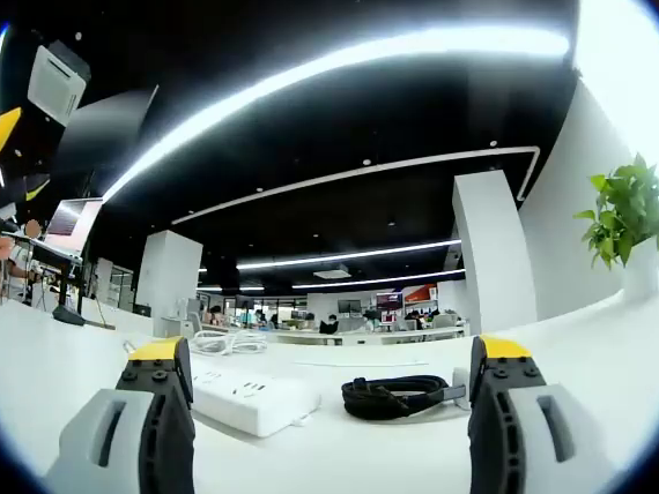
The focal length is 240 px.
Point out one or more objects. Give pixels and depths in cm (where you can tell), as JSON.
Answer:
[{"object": "desk", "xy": [343, 469]}, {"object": "green plant", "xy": [626, 216]}, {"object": "white power strip", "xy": [252, 397], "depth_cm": 13.4}]

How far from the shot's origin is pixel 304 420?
15.3cm

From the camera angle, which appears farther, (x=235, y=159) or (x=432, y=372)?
(x=235, y=159)

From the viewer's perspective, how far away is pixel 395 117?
196.9 cm

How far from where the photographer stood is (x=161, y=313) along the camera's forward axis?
3.482 m

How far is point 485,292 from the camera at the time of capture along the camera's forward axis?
2.211m

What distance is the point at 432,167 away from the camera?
264.1 centimetres

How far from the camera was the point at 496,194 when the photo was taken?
96.15 inches

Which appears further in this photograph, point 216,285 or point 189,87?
point 216,285

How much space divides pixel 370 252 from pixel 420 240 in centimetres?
95.2

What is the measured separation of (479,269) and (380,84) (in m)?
2.115

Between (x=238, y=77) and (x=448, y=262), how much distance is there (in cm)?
475.9

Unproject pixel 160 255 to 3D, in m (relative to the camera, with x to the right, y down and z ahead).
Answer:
(-3.271, 0.205, 3.894)

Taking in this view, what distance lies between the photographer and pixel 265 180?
2.921m

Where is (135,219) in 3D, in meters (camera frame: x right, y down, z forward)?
(-3.896, -0.494, 3.744)

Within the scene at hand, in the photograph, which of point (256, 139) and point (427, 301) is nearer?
point (256, 139)

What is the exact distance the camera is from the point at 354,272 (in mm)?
5168

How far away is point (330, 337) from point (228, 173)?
233.6 centimetres
